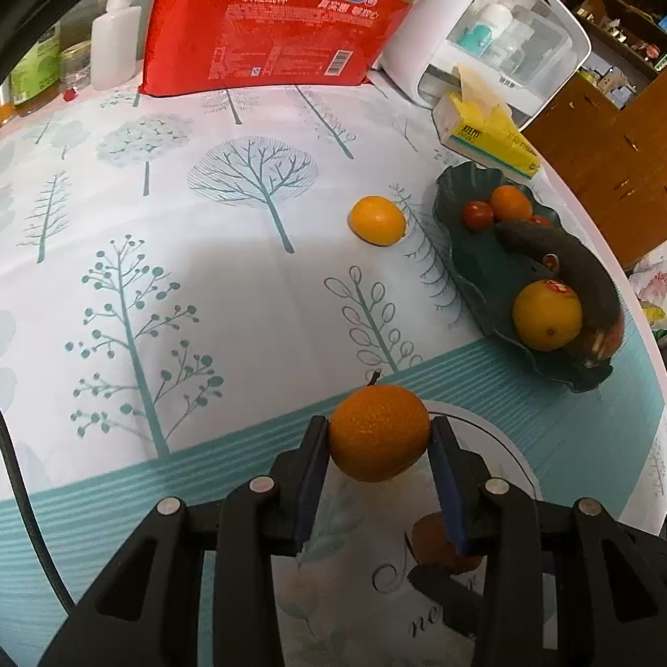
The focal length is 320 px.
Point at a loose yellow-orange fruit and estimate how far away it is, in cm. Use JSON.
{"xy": [377, 221], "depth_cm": 18.6}
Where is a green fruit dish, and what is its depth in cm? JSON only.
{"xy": [458, 253], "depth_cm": 20.7}
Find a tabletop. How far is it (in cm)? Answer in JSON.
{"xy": [220, 284], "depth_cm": 15.3}
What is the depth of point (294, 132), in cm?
22.7
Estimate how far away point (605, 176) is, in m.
1.227
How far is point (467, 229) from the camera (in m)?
0.249
